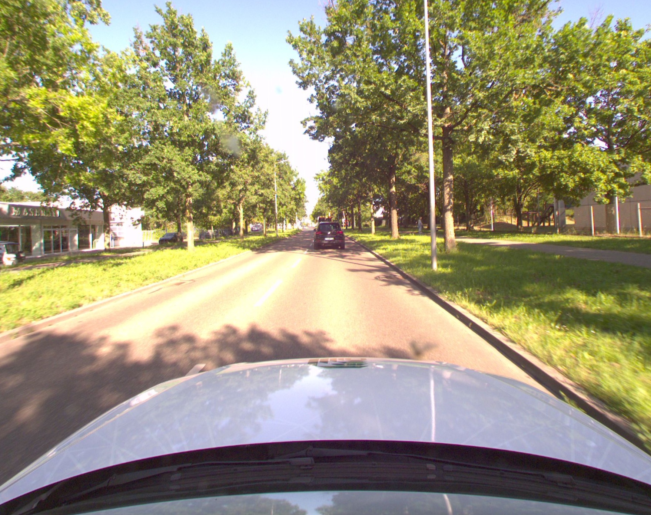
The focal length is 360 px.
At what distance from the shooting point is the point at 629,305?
217 inches

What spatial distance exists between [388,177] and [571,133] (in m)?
11.5

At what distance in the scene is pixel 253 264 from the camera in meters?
14.8

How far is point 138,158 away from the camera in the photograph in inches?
753

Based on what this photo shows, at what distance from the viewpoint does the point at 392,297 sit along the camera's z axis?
7.51m

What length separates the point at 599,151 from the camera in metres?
20.8

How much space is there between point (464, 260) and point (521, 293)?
4.92 meters

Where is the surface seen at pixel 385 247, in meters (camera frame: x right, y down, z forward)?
(3.13, -0.55, 18.49)

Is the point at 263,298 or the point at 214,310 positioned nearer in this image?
the point at 214,310

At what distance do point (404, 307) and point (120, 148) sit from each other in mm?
10025

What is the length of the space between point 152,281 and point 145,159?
995 centimetres

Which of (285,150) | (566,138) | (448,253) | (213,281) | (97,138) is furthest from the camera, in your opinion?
(285,150)

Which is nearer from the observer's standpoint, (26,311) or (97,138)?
(26,311)

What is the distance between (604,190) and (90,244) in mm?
49135

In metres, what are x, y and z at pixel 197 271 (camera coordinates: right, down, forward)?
(-4.68, 0.48, 13.39)

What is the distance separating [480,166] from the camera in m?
31.7

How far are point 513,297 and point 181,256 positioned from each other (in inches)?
605

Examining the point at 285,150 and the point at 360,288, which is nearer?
the point at 360,288

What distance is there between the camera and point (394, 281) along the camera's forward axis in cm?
952

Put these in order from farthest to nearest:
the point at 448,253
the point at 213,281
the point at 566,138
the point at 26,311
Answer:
the point at 566,138 → the point at 448,253 → the point at 213,281 → the point at 26,311

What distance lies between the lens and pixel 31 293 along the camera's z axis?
330 inches

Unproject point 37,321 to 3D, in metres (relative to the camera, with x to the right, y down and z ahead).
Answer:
(-4.91, 1.06, 6.39)

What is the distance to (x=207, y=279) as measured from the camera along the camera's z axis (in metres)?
11.2
